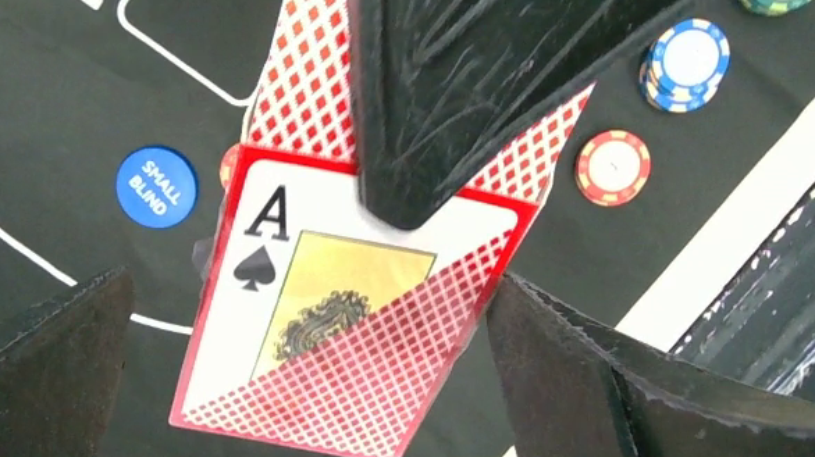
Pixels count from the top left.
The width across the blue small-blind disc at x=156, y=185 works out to 4.8 centimeters.
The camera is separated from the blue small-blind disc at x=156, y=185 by 35.2 centimeters.
